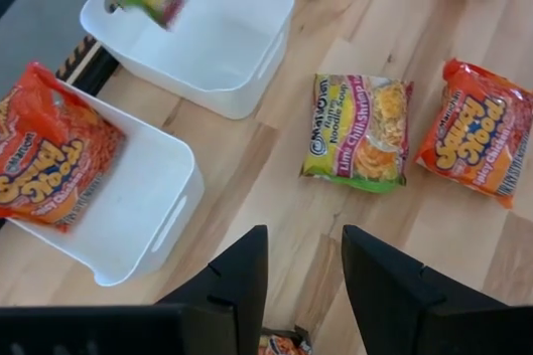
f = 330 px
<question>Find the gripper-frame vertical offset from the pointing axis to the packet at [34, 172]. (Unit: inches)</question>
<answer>1.4 in down</answer>
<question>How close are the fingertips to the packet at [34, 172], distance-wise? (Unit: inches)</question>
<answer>about 11.7 in</answer>
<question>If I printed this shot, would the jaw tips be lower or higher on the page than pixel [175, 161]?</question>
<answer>lower</answer>
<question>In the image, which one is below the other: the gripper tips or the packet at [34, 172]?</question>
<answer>the gripper tips</answer>
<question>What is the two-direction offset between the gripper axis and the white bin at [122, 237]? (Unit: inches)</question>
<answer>6.8 in left / 4.6 in down</answer>
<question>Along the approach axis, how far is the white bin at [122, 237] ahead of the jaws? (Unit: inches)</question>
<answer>about 8.3 in</answer>
